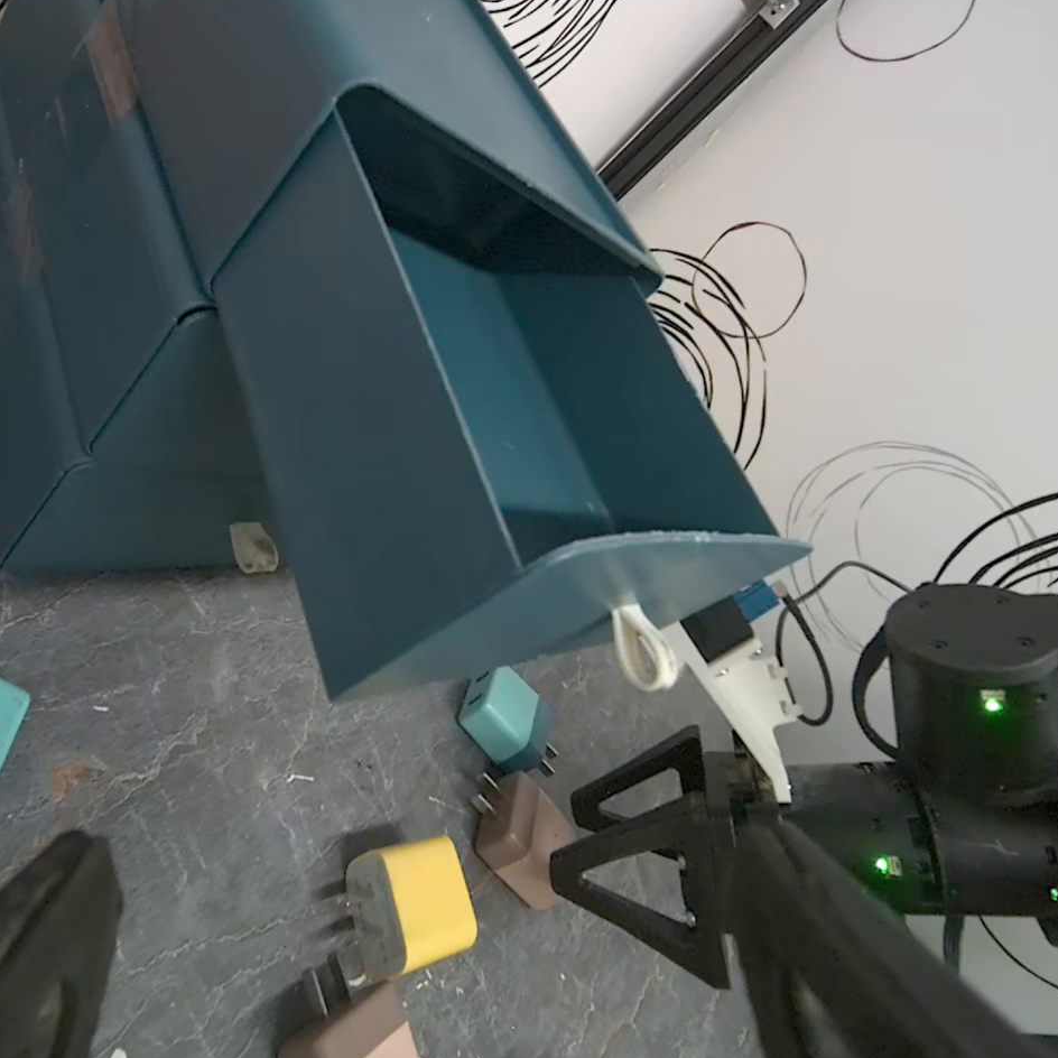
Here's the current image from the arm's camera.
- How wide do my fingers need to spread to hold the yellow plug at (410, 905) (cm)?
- About 4.9 cm, judging by the image.
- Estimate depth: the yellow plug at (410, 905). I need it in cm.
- Looks like 29.9 cm.
